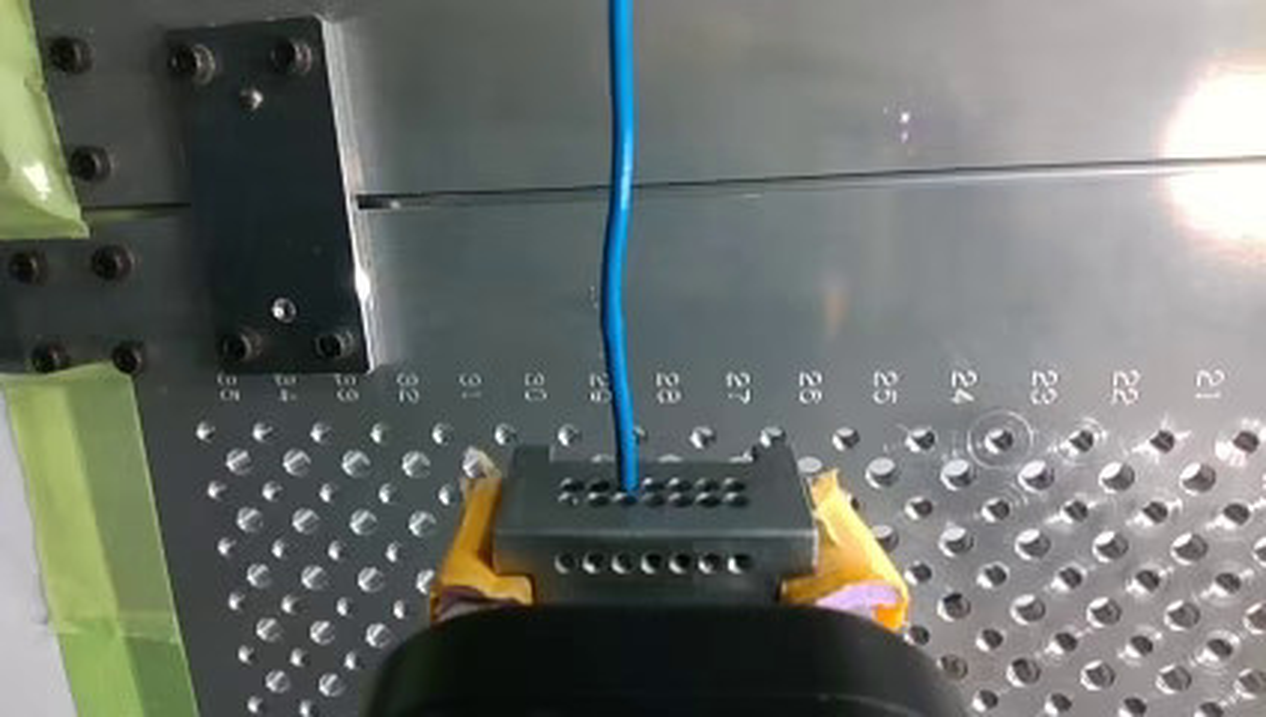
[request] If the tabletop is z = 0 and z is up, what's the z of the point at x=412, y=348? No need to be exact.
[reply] ~0 millimetres
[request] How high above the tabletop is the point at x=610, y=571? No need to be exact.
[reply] ~148 millimetres
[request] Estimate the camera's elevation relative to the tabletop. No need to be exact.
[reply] ~244 millimetres
